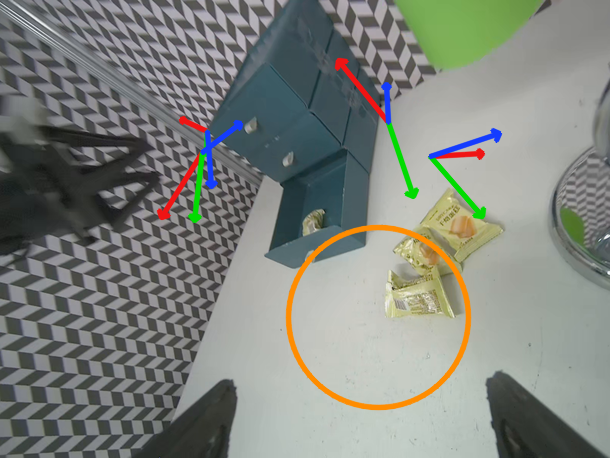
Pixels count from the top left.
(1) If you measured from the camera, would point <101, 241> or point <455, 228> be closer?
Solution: Comparing point <101, 241> with point <455, 228>, the nearer to the camera is point <455, 228>.
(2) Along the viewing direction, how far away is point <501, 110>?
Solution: Point <501, 110> sits 31.4 cm from the camera.
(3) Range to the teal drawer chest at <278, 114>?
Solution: In this image, the depth of the teal drawer chest at <278, 114> is roughly 40.9 cm.
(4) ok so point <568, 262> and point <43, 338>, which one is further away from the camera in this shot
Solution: Of the pair point <568, 262> and point <43, 338>, the one farther out is point <43, 338>.
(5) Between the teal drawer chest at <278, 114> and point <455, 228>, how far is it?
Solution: The straight-line distance between point <455, 228> and the teal drawer chest at <278, 114> is 30.0 cm.
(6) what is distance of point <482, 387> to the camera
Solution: The camera sees point <482, 387> at a depth of 20.3 cm.
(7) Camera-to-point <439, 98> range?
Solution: The camera depth at point <439, 98> is 42.1 cm.
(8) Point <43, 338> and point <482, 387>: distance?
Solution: In the real scene, point <43, 338> and point <482, 387> are separated by 79.0 cm, point to point.
